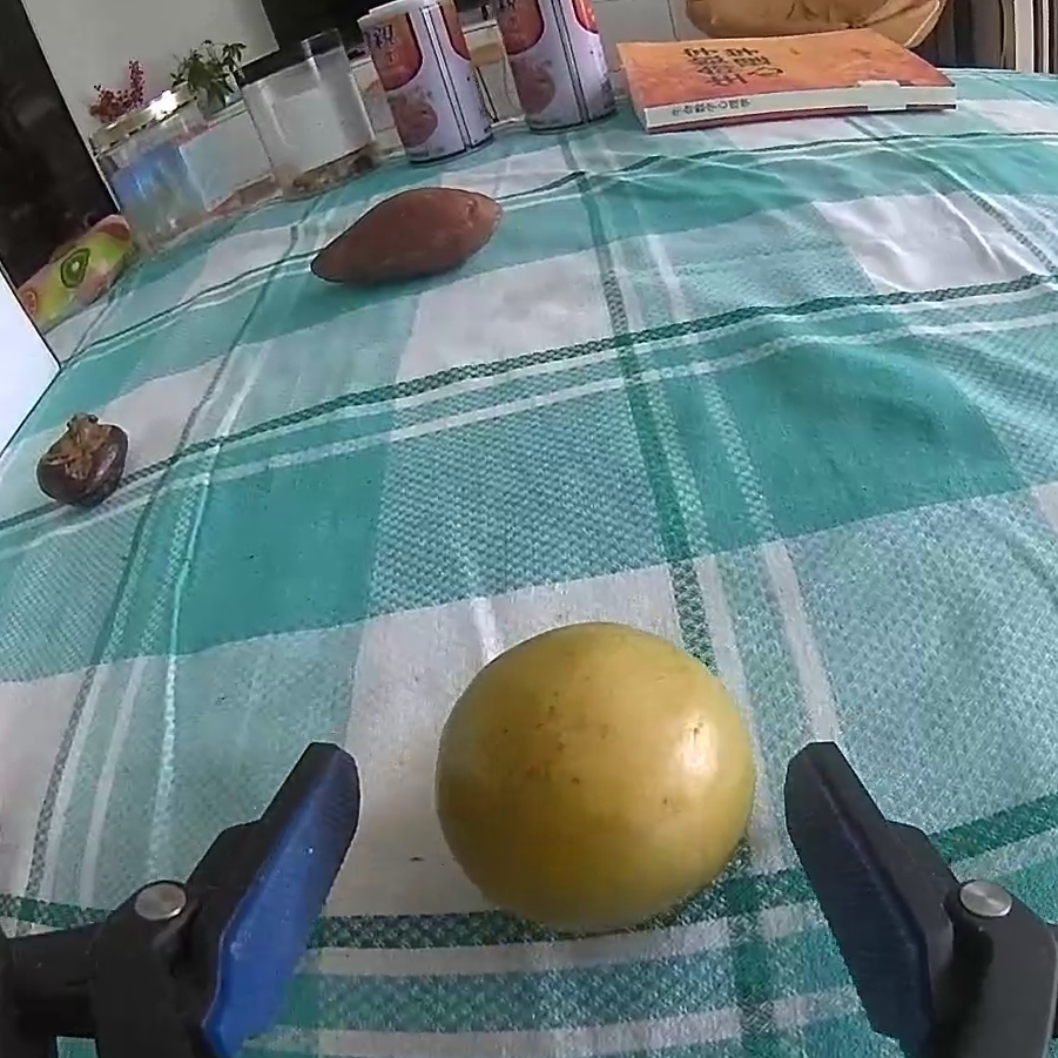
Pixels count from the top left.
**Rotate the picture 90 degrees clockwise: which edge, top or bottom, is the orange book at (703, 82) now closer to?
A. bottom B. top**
A. bottom

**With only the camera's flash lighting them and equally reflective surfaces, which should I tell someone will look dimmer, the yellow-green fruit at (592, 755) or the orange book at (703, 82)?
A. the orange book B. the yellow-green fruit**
A. the orange book

